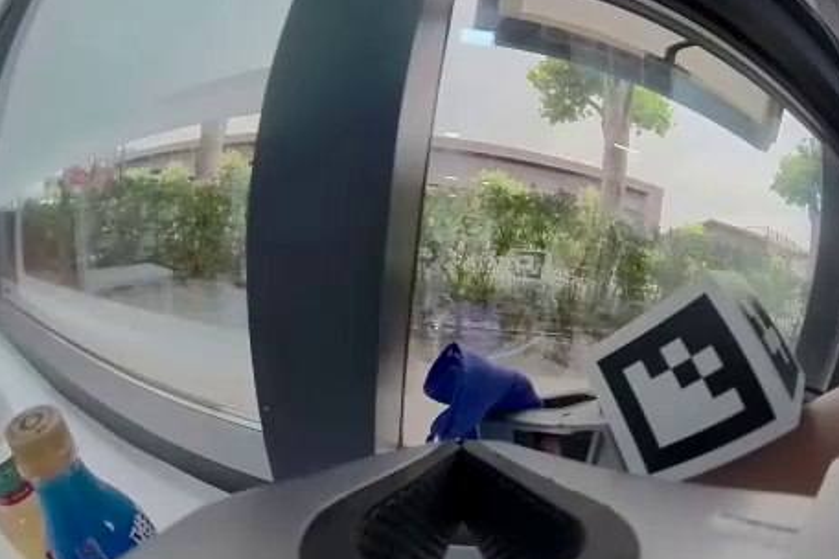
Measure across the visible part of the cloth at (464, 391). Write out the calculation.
Real size ≈ 8.1 cm
Edges: (426, 394), (532, 386)
Apparent size = √((532 − 426)² + (394 − 386)²) = 106 px
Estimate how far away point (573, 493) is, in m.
0.064
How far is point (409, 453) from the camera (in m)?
0.093
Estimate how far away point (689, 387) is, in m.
0.084
